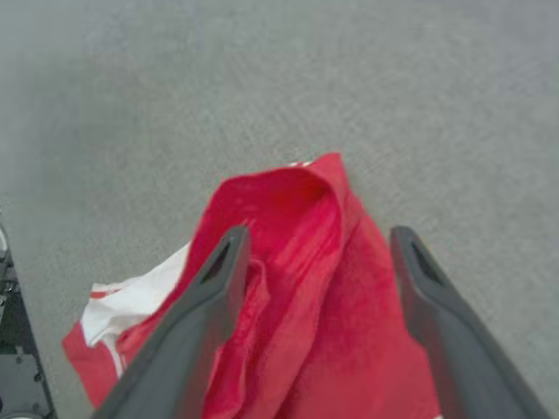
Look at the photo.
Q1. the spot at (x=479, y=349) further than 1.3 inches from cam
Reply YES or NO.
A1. YES

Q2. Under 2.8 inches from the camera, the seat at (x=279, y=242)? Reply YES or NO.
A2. not in frame

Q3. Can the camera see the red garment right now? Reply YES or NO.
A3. YES

